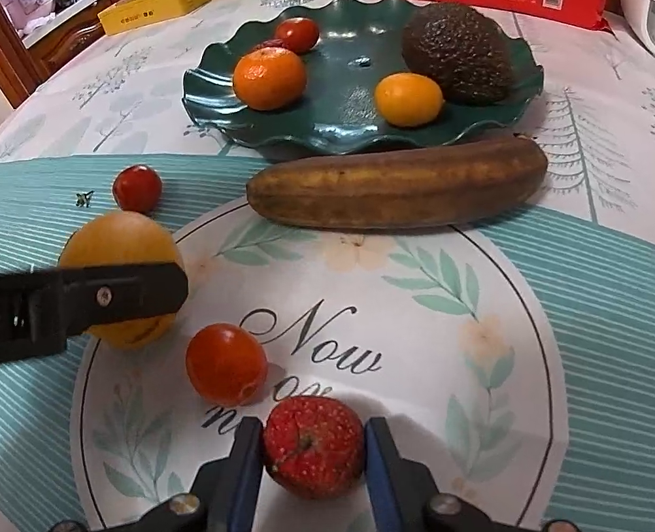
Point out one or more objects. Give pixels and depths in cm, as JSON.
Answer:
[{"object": "wavy-rimmed dark green plate", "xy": [357, 97], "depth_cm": 23.5}, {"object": "glossy tomato", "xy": [227, 363], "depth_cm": 12.5}, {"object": "pebbly avocado", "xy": [459, 53], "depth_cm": 19.0}]

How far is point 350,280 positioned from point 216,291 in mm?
58

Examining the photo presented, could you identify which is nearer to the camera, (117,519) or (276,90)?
(117,519)

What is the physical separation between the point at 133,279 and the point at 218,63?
228 millimetres

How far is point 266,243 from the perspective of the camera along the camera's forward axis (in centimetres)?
18.1

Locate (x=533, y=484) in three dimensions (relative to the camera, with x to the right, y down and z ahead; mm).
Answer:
(71, 70, 107)

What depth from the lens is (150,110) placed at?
0.939 feet

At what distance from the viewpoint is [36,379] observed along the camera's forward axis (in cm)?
15.5

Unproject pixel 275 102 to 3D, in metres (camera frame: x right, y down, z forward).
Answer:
(-0.030, -0.100, 0.228)

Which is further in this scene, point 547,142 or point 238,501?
point 547,142

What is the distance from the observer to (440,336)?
0.471 ft

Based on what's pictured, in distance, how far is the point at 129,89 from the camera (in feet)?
1.074

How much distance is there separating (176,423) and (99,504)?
50 millimetres

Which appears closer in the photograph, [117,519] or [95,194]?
[117,519]

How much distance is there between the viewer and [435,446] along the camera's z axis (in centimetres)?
12.0

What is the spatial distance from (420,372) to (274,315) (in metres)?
0.061

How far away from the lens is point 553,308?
0.144 meters

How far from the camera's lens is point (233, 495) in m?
0.075
